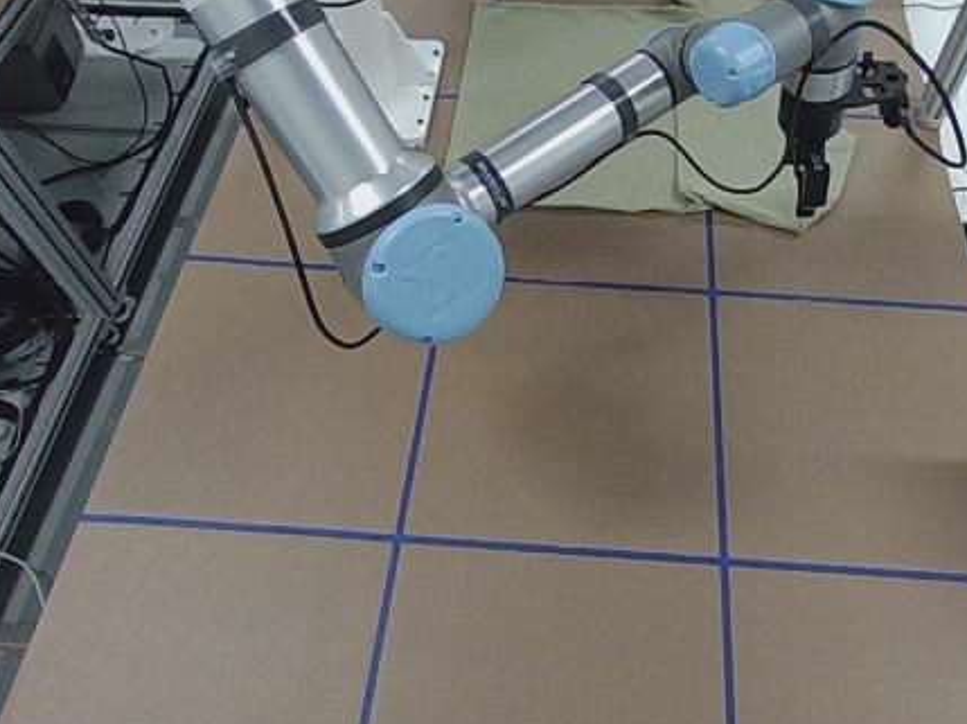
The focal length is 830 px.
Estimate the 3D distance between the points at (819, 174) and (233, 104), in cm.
62.8
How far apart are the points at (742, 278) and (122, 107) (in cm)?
211.6
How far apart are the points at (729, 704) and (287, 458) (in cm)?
61.6
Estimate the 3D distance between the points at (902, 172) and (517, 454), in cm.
81.1
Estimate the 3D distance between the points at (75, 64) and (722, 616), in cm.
258.0
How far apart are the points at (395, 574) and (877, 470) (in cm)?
62.5
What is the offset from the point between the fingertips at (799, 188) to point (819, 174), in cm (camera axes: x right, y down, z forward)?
-1.0, 0.1, -11.6
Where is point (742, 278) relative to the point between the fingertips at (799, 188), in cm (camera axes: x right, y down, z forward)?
-2.9, 10.9, 19.4
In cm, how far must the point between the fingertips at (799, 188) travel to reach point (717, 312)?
23.7
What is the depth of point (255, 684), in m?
0.929
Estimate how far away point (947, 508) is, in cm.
104.9
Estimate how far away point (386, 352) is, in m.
1.179
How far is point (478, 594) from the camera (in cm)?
98.5
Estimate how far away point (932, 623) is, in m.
0.967
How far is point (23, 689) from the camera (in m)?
0.928
